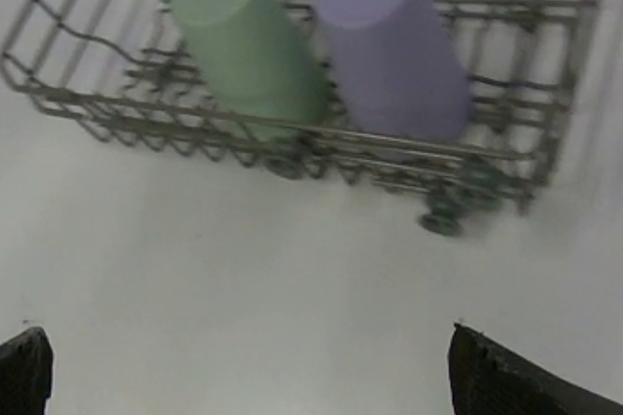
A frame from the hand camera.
Operator: Suppose a robot labels objects in order along a horizontal pass, and the lilac-purple cup located at x=402, y=78 gets an earlier label than the green cup located at x=256, y=62. Did it start at the left or right?
Robot: Right.
Operator: An arrow in the image starts at the green cup located at x=256, y=62 and ends at the lilac-purple cup located at x=402, y=78. Ignoring vertical movement, which way does it point, left or right?
Robot: Right.
